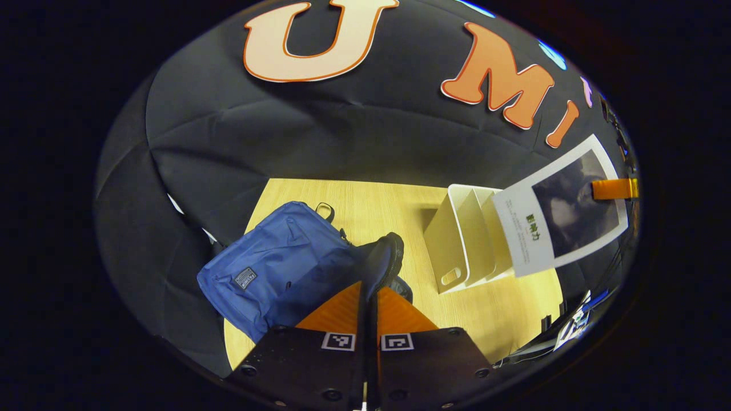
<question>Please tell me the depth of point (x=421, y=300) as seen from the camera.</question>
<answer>about 0.391 m</answer>
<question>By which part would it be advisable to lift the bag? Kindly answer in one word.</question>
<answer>Handle</answer>
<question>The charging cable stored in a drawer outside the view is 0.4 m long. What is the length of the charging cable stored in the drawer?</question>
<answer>The charging cable is 0.4 m long.</answer>
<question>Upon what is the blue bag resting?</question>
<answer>The blue bag is resting on a light wooden table.</answer>
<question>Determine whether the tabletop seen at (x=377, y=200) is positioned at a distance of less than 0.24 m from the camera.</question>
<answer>no</answer>
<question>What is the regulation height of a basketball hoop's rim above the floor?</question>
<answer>The rim of a regulation basketball hoop is approximately 3.05 metres above the floor.</answer>
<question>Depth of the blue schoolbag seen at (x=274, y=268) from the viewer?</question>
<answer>about 0.294 m</answer>
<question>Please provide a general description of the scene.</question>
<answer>A wide-angle view shows a blue bag and a pale upright file holder on a light wooden surface, with a white item bearing a dark picture and Chinese characters to the right. Large orange-edged letters are displayed against a dark, padded-looking backdrop. Two orange gripper fingers with square black-and-white markers below them appear at the bottom.</answer>
